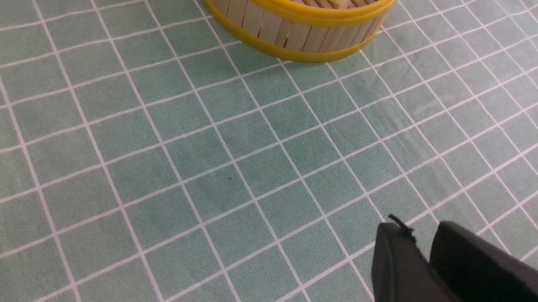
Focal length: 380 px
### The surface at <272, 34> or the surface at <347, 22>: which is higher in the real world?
The surface at <347, 22>

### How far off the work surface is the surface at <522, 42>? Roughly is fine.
0.00 m

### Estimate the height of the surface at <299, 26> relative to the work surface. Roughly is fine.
0.05 m

